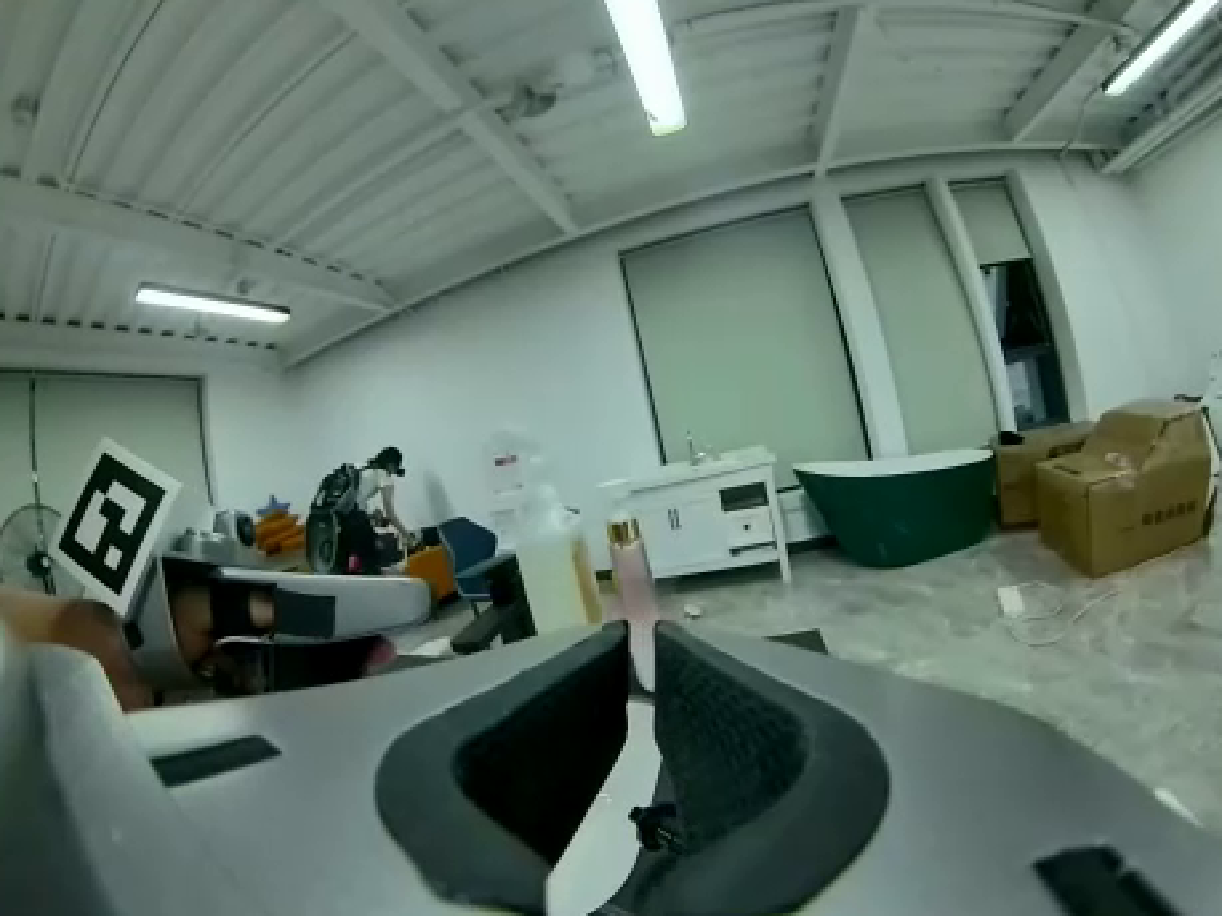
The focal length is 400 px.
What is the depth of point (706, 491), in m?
2.390
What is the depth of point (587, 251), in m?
3.063
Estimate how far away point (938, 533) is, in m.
1.947
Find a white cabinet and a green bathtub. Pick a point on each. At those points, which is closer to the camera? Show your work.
White cabinet: at (704, 517), depth ≈ 239.6 cm
Green bathtub: at (962, 501), depth ≈ 190.7 cm
Comparison: 190.7 < 239.6
Closer to the camera: green bathtub
